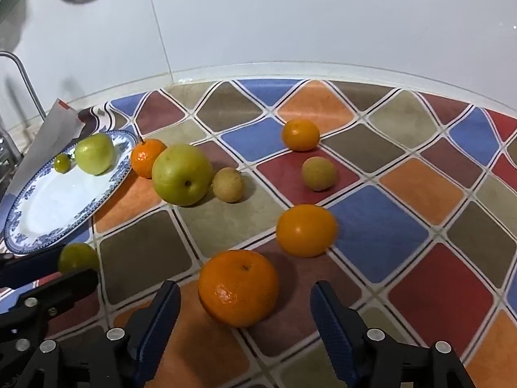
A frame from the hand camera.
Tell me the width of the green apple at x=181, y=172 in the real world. ~4.7cm
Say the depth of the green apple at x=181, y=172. ~17.6cm
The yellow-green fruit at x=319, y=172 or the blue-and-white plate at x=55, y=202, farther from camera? the blue-and-white plate
